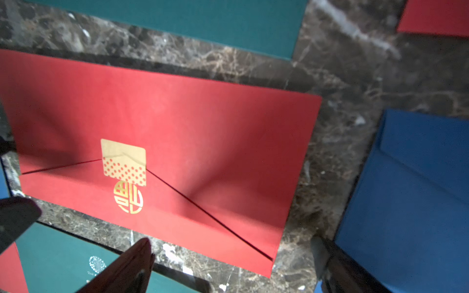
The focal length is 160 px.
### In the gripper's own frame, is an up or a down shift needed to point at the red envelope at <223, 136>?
In the end effector's frame, pointing straight at the red envelope at <223, 136> requires the gripper to move up.

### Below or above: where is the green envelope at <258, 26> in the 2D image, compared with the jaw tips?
In the 2D image, the green envelope at <258, 26> is above the jaw tips.

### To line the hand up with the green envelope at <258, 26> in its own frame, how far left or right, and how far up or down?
It's 1.1 cm to the right and 10.2 cm up in the gripper's frame.

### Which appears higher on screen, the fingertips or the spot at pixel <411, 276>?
In the photo, the fingertips appear higher than the spot at pixel <411, 276>.

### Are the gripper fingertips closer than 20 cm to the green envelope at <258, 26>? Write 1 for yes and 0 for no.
1

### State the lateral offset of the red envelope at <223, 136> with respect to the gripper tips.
Just about 0.5 cm to the left.

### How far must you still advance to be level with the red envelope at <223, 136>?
Still 2.0 cm.

